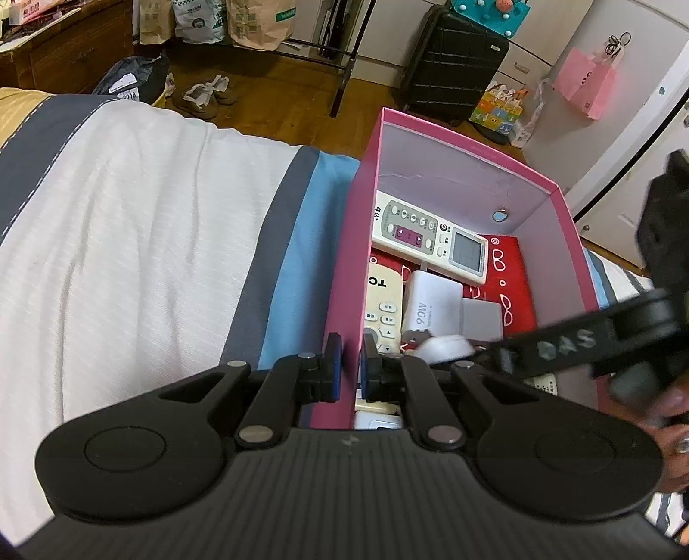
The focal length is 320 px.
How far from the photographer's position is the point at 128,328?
20.2 centimetres

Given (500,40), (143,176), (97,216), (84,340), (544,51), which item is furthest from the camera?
(544,51)

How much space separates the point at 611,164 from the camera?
0.967m

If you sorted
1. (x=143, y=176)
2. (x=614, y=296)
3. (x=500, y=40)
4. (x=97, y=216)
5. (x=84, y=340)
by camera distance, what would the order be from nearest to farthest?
(x=84, y=340) < (x=97, y=216) < (x=143, y=176) < (x=614, y=296) < (x=500, y=40)

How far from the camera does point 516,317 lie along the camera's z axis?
27.9cm

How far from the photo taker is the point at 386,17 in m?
1.086

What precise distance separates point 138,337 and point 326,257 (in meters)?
0.171

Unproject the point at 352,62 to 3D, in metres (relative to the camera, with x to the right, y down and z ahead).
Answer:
(0.014, -0.796, 1.082)

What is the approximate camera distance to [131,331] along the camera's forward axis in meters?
0.201

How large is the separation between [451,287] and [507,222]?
0.445ft

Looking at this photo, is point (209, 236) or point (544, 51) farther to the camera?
point (544, 51)

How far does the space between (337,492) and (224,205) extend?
0.281 meters

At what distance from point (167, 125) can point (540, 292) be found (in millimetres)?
461

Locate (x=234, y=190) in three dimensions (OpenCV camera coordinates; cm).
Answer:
(-11.2, -7.4, 29.6)

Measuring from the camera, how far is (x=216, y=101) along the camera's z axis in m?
0.994

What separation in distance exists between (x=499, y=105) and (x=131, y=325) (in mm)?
1701

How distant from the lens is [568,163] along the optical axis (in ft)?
3.821

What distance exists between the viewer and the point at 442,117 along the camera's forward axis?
133.2 centimetres

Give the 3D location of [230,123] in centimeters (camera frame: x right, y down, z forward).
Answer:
(-40.2, -48.6, 97.2)

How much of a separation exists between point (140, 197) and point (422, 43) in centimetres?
128.3

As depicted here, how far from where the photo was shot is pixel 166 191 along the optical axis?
0.271m

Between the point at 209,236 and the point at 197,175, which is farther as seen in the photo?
the point at 197,175

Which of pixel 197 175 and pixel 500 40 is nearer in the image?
pixel 197 175
